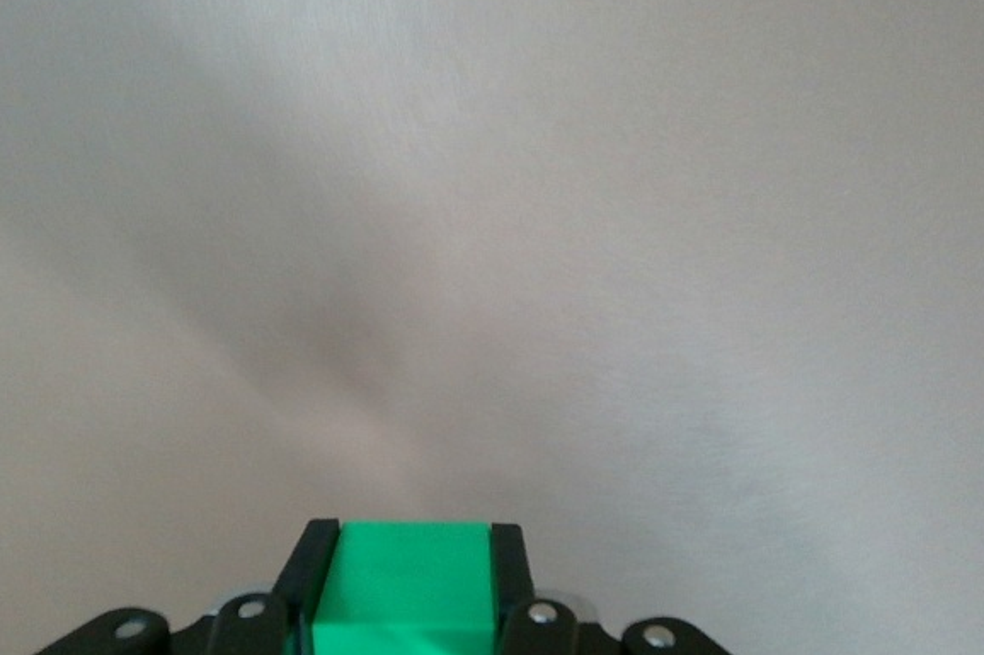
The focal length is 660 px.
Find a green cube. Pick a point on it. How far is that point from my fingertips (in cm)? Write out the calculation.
Where the fingertips would meet: pixel (413, 588), depth ≈ 16.4 cm
Green cube: pixel (406, 613), depth ≈ 12.0 cm
Forward = object depth - fingertip depth = 12.0 - 16.4 = -4.4 cm
Right of the fingertips ≈ 0.1 cm
Down from the fingertips ≈ -1.2 cm
Straight-line distance = sqrt(forward^2 + right^2 + down^2) = sqrt((-4.4)^2 + 0.1^2 + (-1.2)^2) = 4.6 cm
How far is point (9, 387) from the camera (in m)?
0.246
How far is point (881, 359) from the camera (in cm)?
23.3
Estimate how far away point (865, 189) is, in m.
0.223
